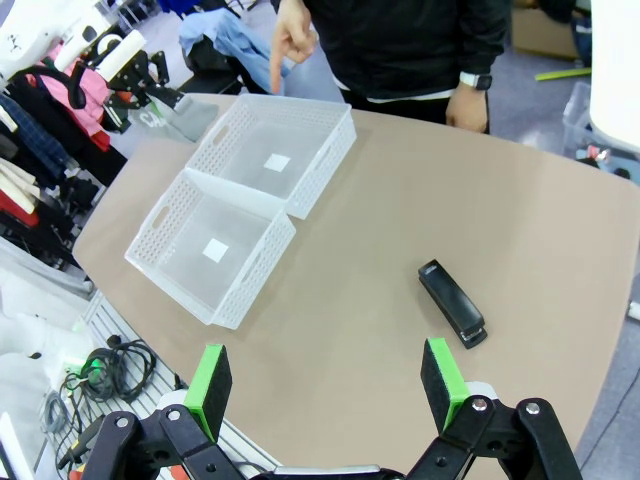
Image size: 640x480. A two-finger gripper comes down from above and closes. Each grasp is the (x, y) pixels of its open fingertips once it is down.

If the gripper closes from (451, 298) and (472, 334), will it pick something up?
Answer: No

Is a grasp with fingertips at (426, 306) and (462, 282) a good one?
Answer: Yes

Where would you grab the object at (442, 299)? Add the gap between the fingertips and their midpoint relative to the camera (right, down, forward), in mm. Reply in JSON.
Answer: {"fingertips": [[432, 313], [467, 288]], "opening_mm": 54, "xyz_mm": [162, 67, 431]}

